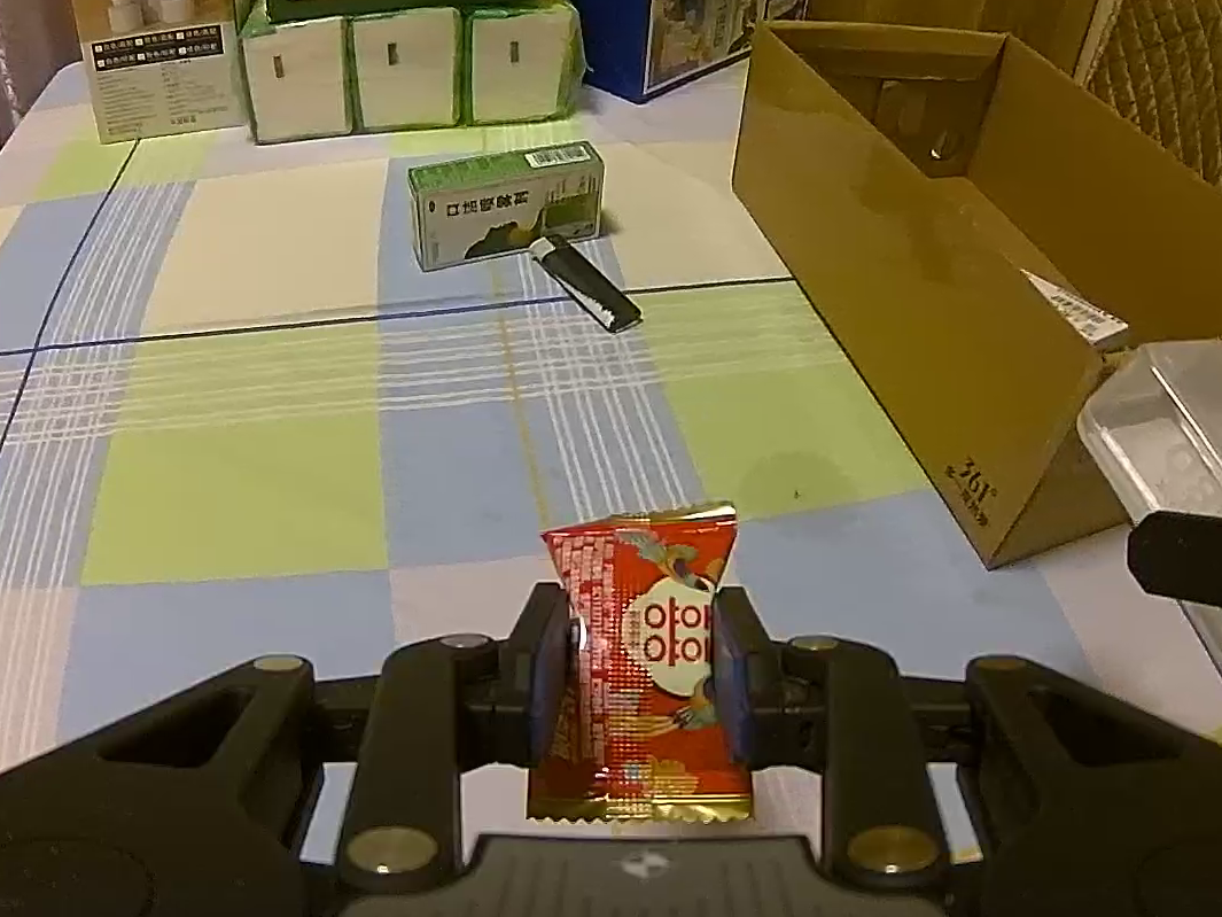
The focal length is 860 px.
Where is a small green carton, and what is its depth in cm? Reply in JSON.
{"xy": [479, 204], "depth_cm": 48.7}
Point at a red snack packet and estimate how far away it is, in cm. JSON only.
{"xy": [638, 743], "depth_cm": 14.5}
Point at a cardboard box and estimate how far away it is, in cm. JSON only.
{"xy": [911, 168], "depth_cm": 38.4}
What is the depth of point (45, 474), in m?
0.36
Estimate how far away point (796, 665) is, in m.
0.11
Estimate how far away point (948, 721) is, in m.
0.09
